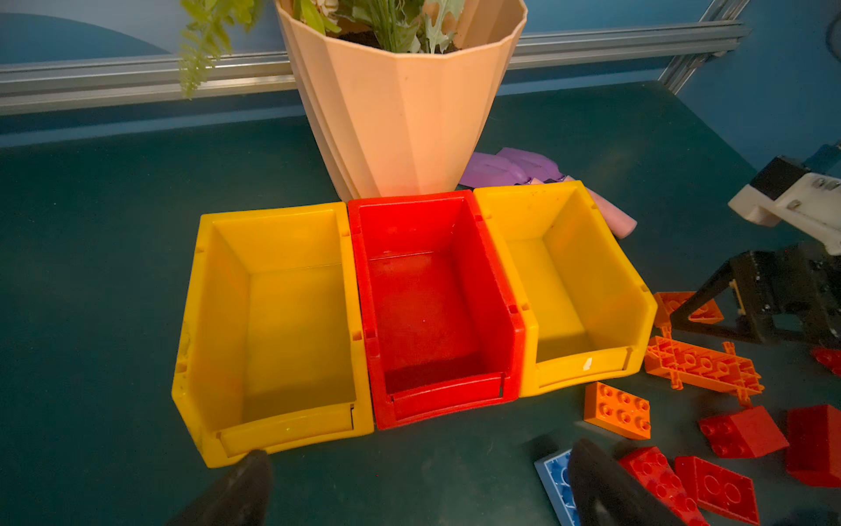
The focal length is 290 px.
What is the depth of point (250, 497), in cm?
7.9
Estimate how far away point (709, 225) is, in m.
0.406
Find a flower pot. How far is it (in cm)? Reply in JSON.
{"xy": [398, 110], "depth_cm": 21.7}
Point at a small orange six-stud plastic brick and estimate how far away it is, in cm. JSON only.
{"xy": [617, 411], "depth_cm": 26.2}
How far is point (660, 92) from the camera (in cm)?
55.0
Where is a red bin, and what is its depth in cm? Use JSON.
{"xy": [442, 318], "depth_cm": 30.3}
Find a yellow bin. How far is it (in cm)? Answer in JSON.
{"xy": [270, 384], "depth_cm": 26.0}
